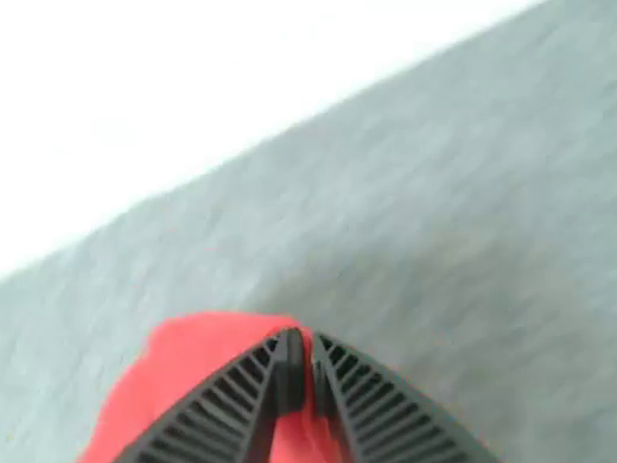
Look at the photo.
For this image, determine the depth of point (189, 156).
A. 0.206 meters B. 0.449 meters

B

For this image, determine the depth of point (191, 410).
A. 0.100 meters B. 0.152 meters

A

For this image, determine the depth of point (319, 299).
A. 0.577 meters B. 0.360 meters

B

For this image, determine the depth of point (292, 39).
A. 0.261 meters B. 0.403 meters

B

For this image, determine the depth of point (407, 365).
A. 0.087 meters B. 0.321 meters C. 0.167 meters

B

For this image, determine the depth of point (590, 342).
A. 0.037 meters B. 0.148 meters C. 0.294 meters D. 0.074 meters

C

